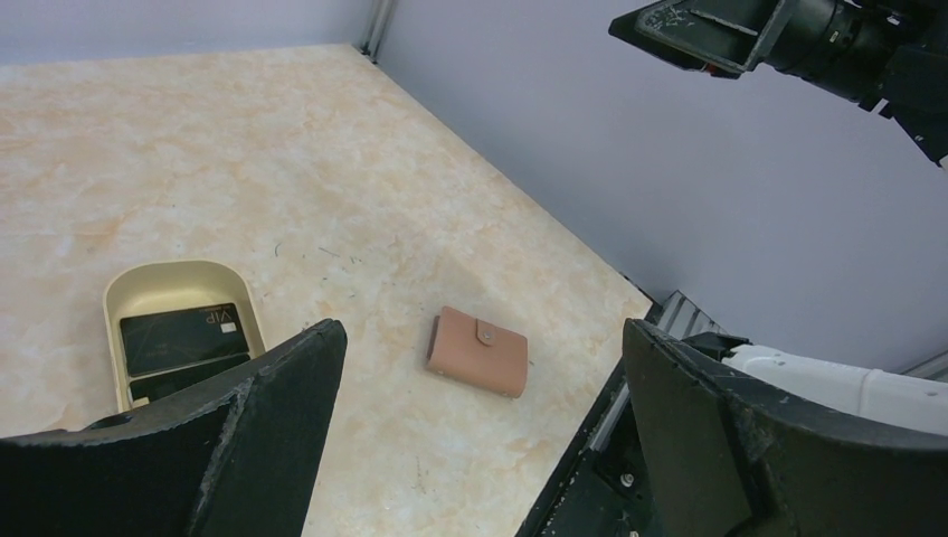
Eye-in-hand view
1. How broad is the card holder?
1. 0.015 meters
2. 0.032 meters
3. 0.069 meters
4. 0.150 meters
3.
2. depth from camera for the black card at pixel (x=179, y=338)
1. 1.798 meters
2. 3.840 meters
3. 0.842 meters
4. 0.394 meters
4.
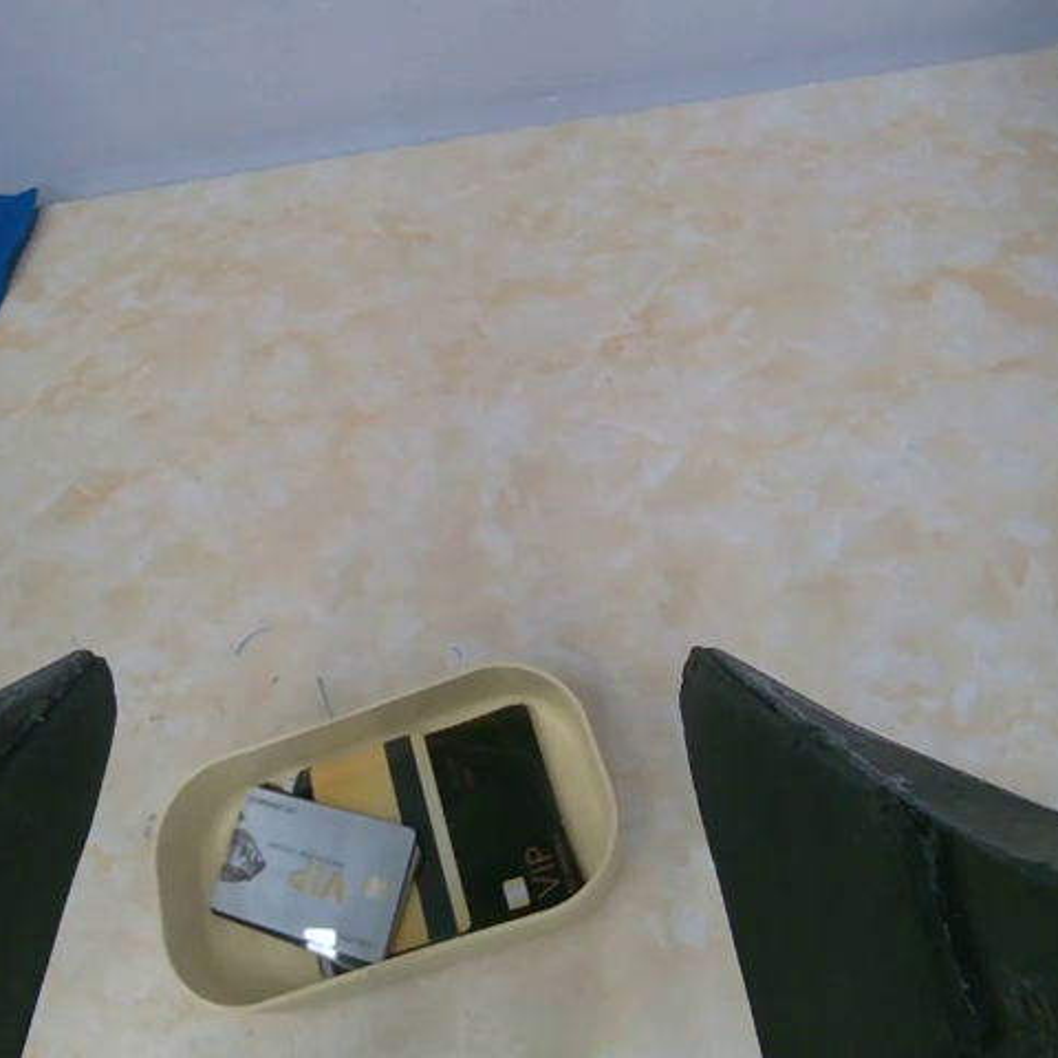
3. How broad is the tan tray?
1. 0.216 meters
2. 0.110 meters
2.
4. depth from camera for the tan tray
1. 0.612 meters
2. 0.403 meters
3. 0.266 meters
2.
